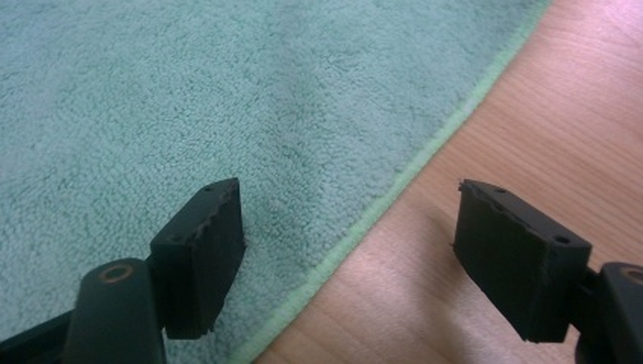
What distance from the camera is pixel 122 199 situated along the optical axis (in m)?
0.110

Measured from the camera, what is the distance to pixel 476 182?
87 mm

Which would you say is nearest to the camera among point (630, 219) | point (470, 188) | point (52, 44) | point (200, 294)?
point (200, 294)

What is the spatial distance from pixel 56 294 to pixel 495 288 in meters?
0.121

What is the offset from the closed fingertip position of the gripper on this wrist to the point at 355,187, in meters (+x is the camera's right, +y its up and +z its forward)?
(0.003, 0.005, 0.002)

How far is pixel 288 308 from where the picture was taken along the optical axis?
98 millimetres

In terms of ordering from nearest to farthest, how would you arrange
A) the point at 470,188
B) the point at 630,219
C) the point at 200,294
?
1. the point at 200,294
2. the point at 470,188
3. the point at 630,219

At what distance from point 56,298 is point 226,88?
3.48 inches

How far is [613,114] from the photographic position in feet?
0.429

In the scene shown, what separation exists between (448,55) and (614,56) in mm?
74

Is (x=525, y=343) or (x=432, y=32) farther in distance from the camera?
(x=432, y=32)

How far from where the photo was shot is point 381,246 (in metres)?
0.107

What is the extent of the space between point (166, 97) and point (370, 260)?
97mm

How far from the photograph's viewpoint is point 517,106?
131mm

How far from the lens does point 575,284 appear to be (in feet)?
0.203

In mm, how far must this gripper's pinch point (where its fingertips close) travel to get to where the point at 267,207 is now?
27

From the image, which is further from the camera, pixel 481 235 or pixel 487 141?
pixel 487 141

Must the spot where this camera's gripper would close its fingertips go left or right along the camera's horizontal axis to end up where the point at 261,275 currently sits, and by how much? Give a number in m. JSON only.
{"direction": "left", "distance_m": 0.027}

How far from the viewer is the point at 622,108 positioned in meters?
0.132

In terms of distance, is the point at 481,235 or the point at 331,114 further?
the point at 331,114

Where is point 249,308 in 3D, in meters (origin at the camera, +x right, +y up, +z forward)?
(-0.021, -0.038, 0.098)

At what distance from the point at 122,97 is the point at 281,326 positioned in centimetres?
10.4

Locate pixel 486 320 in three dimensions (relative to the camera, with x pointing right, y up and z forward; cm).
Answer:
(5.0, -4.2, 9.9)

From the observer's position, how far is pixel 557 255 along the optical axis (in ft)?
0.198

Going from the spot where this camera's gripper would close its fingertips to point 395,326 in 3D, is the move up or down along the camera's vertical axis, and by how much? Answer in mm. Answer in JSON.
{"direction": "down", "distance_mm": 37}

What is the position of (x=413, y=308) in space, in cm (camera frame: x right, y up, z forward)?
(2.8, -3.9, 10.0)
